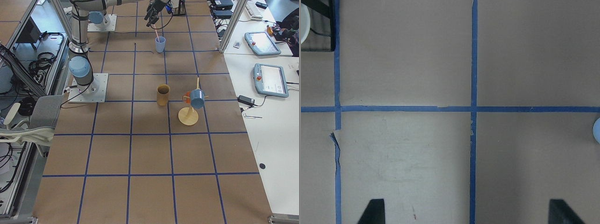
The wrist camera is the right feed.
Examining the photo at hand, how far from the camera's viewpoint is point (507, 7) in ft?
1.523

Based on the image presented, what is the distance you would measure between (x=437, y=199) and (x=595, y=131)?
297 millimetres

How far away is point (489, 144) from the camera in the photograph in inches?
18.76

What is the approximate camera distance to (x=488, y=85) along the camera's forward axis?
47.1 cm

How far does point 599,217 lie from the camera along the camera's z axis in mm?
483

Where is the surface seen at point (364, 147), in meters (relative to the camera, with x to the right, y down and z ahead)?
(-0.153, 0.063, 0.476)

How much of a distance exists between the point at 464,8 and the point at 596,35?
23.1 centimetres

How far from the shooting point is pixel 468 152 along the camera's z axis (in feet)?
1.566

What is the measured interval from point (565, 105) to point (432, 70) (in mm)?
239

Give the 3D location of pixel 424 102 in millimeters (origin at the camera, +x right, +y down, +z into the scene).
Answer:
(-46, -16, 473)

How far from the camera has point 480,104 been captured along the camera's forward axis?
473 mm

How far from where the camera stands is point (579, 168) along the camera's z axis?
0.479 metres

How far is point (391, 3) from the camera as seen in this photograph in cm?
46.3

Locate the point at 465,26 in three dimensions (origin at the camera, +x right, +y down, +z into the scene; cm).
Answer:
(2.7, -14.8, 46.6)

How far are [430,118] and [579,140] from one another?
0.865 ft

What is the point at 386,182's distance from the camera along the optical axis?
1.574ft

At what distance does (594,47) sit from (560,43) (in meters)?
0.060

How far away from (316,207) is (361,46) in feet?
0.991
